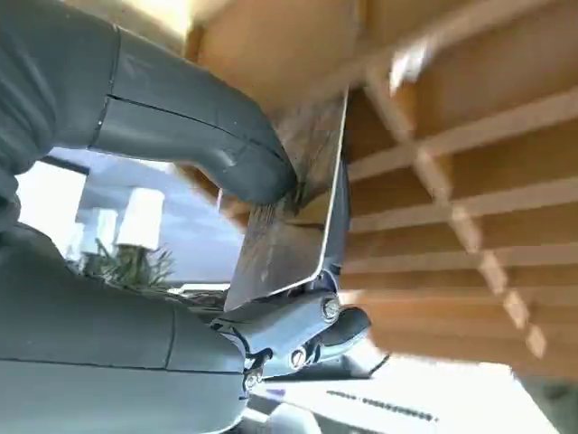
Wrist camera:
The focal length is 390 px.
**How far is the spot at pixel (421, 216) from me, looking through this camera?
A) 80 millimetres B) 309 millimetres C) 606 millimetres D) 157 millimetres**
D)

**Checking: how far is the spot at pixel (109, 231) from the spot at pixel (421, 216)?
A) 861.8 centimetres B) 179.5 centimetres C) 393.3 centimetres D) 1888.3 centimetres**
C)

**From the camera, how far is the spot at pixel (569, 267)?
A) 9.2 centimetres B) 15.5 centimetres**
B)

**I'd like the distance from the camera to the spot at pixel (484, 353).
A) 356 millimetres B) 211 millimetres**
B)

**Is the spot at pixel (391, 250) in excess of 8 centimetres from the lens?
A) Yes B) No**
A)

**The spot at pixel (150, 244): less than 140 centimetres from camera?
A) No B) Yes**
A)

